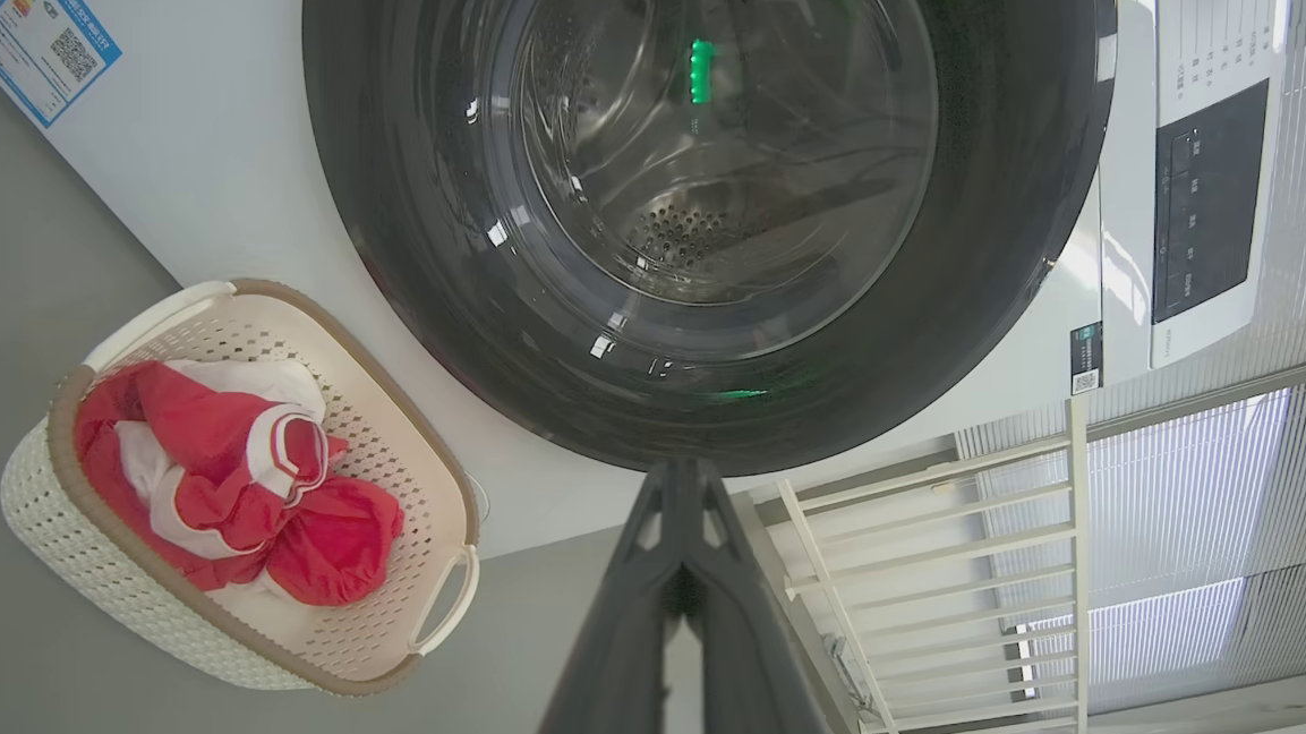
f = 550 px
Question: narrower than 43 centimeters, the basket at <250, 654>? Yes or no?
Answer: Yes.

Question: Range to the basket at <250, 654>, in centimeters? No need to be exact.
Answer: 34 centimeters.

